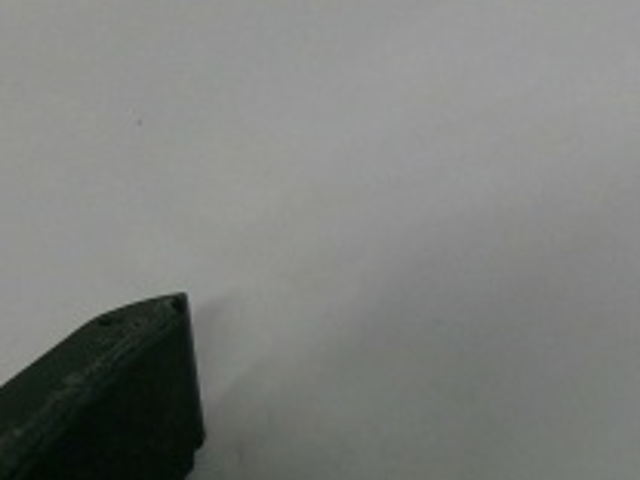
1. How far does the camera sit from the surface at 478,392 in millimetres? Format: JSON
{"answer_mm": 101}
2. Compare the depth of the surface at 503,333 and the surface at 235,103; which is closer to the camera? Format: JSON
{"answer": "surface at 503,333"}
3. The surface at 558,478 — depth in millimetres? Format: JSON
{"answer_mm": 92}
